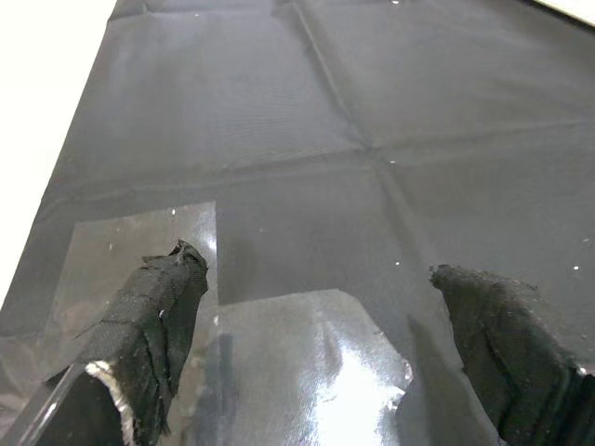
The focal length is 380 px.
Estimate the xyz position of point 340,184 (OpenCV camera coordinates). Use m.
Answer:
(0.019, -0.018, 0.176)

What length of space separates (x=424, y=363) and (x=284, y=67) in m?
0.195

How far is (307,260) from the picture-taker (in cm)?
15.0

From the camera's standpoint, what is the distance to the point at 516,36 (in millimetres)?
256

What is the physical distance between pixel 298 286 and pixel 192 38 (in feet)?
0.698

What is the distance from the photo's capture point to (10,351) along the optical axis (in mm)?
129

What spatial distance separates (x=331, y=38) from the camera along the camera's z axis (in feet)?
0.873

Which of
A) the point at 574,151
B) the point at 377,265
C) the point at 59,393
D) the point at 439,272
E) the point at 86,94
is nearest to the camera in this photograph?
the point at 59,393

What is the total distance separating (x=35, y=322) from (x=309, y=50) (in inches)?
8.64

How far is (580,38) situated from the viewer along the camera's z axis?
9.70 inches

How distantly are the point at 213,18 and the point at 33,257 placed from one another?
22.1 centimetres

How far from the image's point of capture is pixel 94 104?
0.220 m

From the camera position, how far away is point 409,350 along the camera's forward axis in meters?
0.127

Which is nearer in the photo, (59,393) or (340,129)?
(59,393)

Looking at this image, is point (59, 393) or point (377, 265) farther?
point (377, 265)

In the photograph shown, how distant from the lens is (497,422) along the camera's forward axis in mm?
76

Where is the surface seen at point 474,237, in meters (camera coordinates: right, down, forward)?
(0.072, 0.006, 0.155)

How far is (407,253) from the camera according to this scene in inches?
5.97

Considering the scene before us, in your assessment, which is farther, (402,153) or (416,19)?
(416,19)

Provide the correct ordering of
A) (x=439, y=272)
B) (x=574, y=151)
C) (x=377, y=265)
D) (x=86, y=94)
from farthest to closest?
(x=86, y=94), (x=574, y=151), (x=377, y=265), (x=439, y=272)

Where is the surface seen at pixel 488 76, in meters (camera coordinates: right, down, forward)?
(0.115, -0.089, 0.229)

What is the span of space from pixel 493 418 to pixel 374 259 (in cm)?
7.8

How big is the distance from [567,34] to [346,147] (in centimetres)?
18.8
